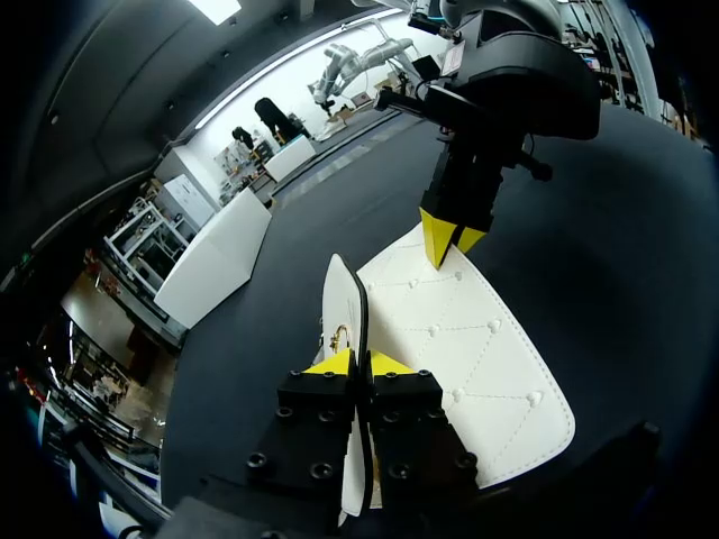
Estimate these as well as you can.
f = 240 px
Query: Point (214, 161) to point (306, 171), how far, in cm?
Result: Approximately 538 cm
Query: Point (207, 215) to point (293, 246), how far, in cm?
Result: Approximately 536 cm
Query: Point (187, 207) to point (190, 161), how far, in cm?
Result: Approximately 154 cm
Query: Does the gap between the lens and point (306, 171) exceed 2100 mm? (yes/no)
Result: No
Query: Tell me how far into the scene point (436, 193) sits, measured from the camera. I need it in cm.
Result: Approximately 15 cm
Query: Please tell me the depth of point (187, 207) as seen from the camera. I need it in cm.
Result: Approximately 402 cm
